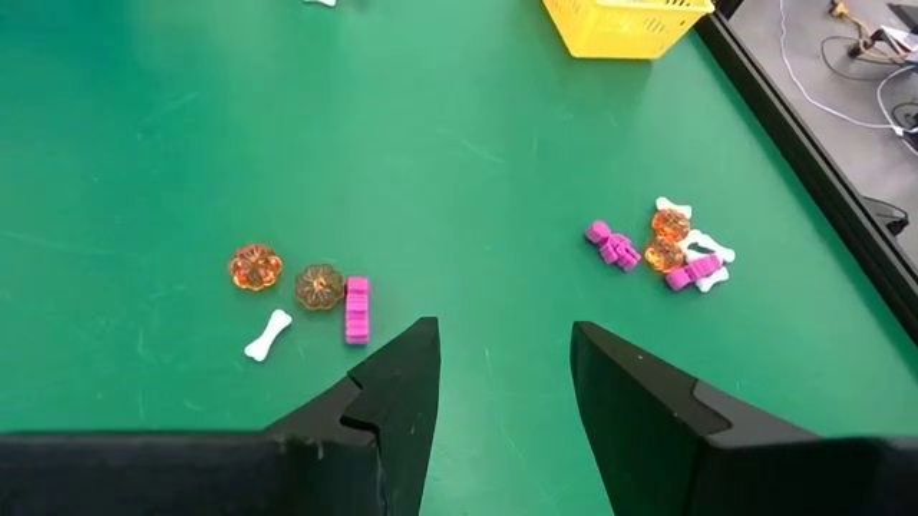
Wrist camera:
1. Horizontal alignment with the white bone at (256,350) requires moving which way, left or right?
A) right B) left
B)
2. what's the forward distance to the white bone at (256,350) from the fingertips along the gripper's pointing direction
A) 8.8 centimeters B) 4.4 centimeters
A)
